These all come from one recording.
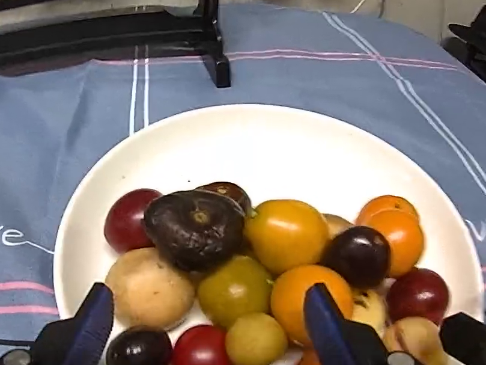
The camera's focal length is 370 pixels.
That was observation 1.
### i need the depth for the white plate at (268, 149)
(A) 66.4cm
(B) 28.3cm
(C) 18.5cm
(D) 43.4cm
(B) 28.3cm

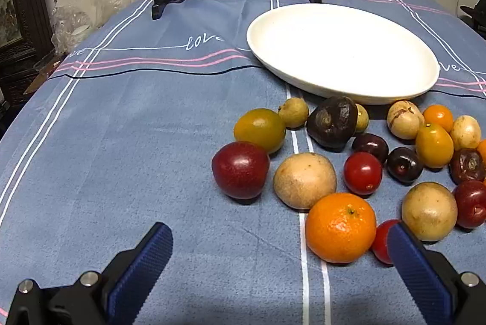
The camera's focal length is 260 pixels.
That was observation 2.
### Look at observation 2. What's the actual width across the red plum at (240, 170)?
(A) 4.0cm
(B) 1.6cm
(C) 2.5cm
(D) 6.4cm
(A) 4.0cm

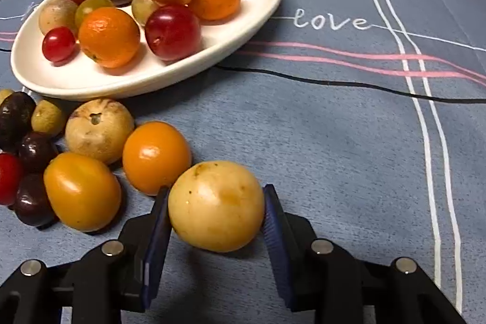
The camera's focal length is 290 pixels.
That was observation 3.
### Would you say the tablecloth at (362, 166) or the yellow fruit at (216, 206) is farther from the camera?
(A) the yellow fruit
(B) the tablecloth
(B) the tablecloth

